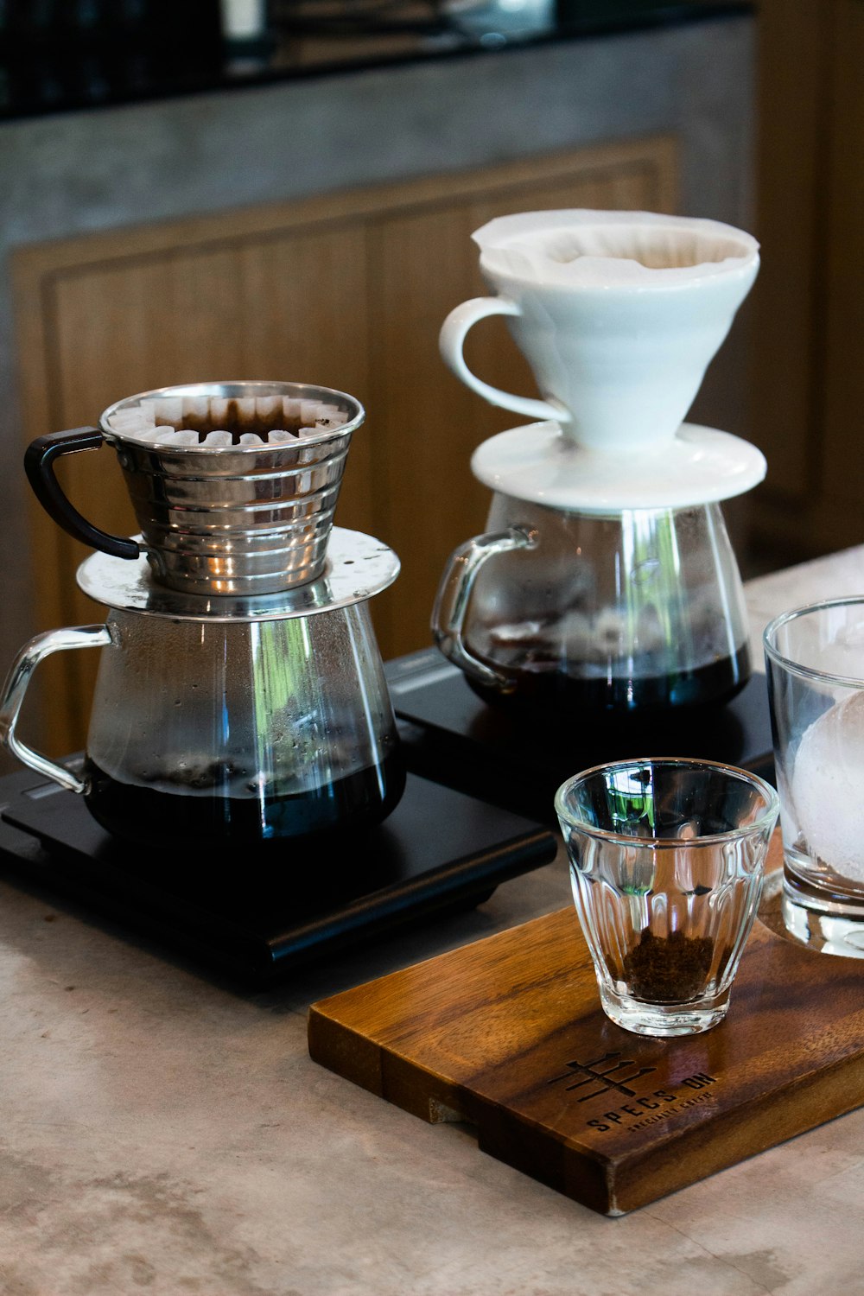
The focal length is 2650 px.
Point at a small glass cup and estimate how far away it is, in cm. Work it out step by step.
Location: (666, 884)
Edge pixels: (666, 1034), (669, 757)
Size in pixels = sqrt((669 - 666)^2 + (1034 - 757)^2) = 277 px
Real size: about 9.6 cm
Depth = focal length * real size / size in pixels = 2650 * 9.6 / 277 = 91.8 cm
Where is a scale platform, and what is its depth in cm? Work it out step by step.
Location: (547, 754)
Edge pixels: (402, 731), (770, 744)
Size in pixels = sqrt((770 - 402)^2 + (744 - 731)^2) = 368 px
Real size: about 15.5 cm
Depth = focal length * real size / size in pixels = 2650 * 15.5 / 368 = 111.6 cm
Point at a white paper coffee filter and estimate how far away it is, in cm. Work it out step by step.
Location: (612, 248)
Edge pixels: (479, 248), (757, 250)
Size in pixels = sqrt((757 - 479)^2 + (250 - 248)^2) = 278 px
Real size: about 11.6 cm
Depth = focal length * real size / size in pixels = 2650 * 11.6 / 278 = 110.6 cm
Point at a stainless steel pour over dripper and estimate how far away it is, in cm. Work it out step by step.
Location: (217, 484)
Edge pixels: (33, 486), (341, 479)
Size in pixels = sqrt((341 - 33)^2 + (486 - 479)^2) = 308 px
Real size: about 11.1 cm
Depth = focal length * real size / size in pixels = 2650 * 11.1 / 308 = 95.5 cm
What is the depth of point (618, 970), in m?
0.920
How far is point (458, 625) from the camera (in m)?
1.087
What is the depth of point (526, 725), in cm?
112.0
